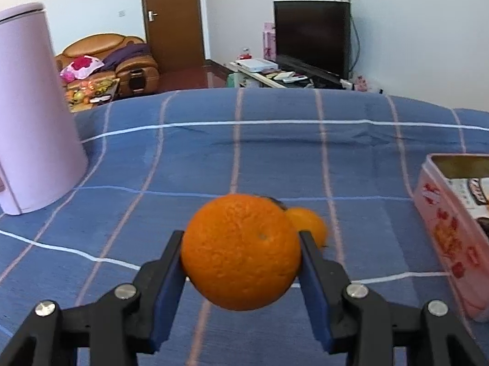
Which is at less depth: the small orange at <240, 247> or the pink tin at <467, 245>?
the small orange
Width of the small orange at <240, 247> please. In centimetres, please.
about 4 cm
